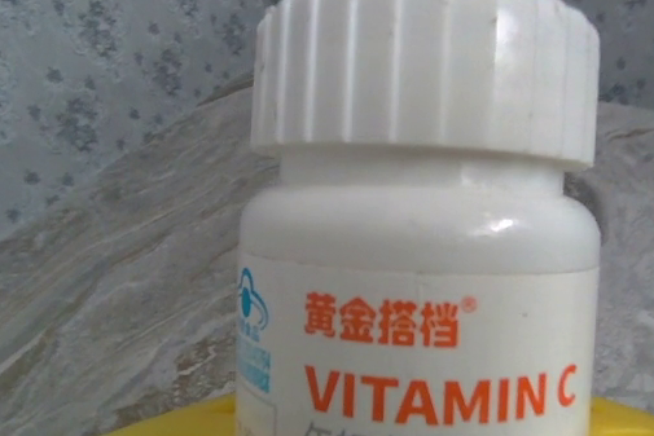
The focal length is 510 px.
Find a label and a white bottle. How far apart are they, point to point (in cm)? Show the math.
Label: pixel (409, 403), depth ≈ 4.8 cm
White bottle: pixel (418, 256), depth ≈ 4.8 cm
Offset in the image plane ≈ 1.4 cm
Depth offset = 4.8 − 4.8 = 0.0 cm
Distance = √(offset in the image plane² + depth offset²) = √(1.4² + 0.0²) = 1.4 cm
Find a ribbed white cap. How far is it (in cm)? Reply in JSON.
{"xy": [381, 60], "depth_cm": 4.5}
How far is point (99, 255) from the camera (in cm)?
36.4
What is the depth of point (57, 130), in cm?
42.8
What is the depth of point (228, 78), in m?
0.615
